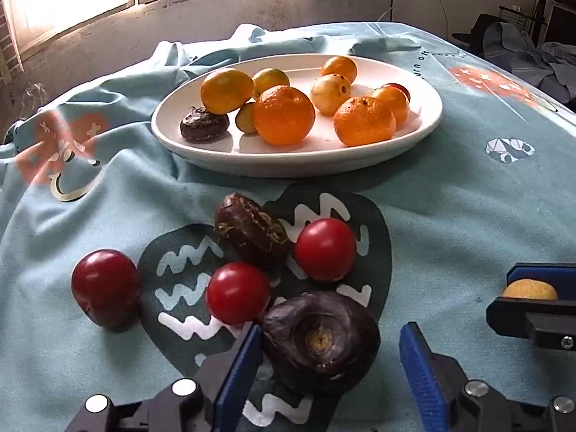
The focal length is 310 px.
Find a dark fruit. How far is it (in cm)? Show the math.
Pixel: (322, 339)
Edges: (264, 348), (379, 339)
Apparent size = √((379 − 264)² + (348 − 339)²) = 115 px
Actual size ≈ 4.6 cm
Distance from the camera = focal length × actual size / apparent size = 310 × 4.6 / 115 = 12.4 cm
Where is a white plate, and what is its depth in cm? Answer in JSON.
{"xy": [310, 153], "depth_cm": 16.7}
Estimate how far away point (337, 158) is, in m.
0.170
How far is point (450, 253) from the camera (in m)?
0.162
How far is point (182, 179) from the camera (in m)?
0.208
